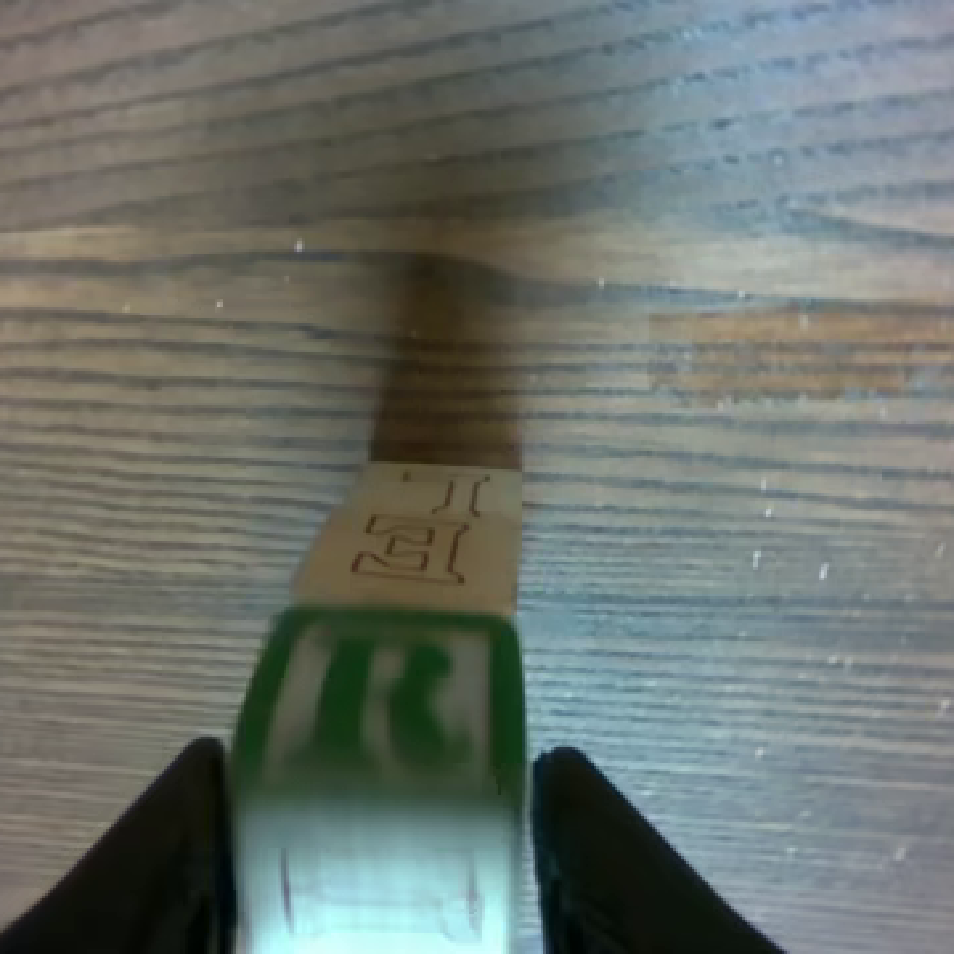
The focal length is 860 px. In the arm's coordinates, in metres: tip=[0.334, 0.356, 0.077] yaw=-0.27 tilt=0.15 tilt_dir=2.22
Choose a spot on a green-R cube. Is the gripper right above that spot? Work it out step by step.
Green-R cube: pixel (377, 756)
Going straight down, the gripper lands at: (407, 789)
Offset right in the picture ~ -0.002 m
Offset up in the picture ~ 0.011 m
Picture right, in the arm's axes = (cos(yaw), sin(yaw)) = (cos(-0.27), sin(-0.27)) = (0.964, -0.267)
Picture up, in the arm's axes = (-sin(yaw), cos(yaw)) = (0.267, 0.964)
Move = offset right * picture right + offset up * picture up = -0.002 * (0.964, -0.267) + 0.011 * (0.267, 0.964) = (0.001, 0.011) m
New position = tip + move = (0.334, 0.356) + (0.001, 0.011) = (0.335, 0.367) m
Length of the move = sqrt(0.001**2 + 0.011**2) = 0.011 m
Lined up (within 0.02 m)? 0.011 < 0.02, so yes
